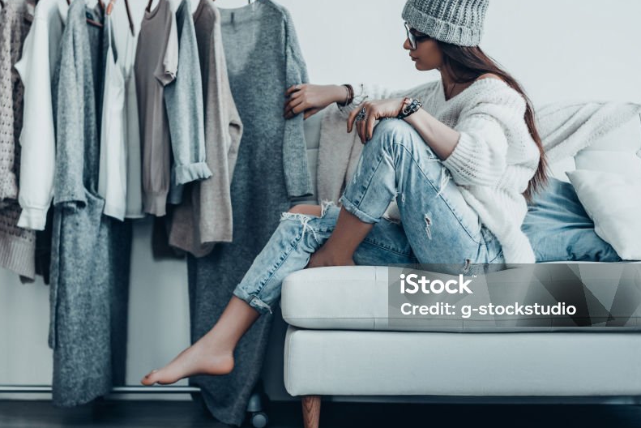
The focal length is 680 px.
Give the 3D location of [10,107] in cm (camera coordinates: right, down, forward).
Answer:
(-83, -29, 180)

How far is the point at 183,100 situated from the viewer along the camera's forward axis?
1.81 metres

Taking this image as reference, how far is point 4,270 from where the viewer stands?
2.19 meters

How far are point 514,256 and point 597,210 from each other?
417 millimetres

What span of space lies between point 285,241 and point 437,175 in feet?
1.24

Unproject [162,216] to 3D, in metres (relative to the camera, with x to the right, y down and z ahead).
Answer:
(-0.46, 0.01, 1.98)

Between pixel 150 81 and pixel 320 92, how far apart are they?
48cm

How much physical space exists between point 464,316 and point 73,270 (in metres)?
1.02

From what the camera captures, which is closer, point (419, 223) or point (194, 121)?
point (419, 223)

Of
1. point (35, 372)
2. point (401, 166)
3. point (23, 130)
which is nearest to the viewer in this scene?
point (401, 166)

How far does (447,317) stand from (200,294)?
2.66 feet

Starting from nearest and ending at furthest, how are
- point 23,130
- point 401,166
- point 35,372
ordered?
point 401,166 < point 23,130 < point 35,372

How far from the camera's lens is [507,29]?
2.28 metres

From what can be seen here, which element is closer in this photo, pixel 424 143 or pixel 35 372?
pixel 424 143

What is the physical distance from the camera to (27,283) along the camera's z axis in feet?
7.08

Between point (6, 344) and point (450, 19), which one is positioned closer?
point (450, 19)

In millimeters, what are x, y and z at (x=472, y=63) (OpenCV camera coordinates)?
(387, -382, 1727)

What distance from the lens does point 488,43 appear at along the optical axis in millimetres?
2282

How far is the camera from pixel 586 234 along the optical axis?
1841mm

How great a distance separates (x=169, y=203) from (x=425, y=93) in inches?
32.0

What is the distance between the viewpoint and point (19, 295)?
2.20m

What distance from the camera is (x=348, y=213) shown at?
5.05ft

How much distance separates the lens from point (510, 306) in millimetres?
1486
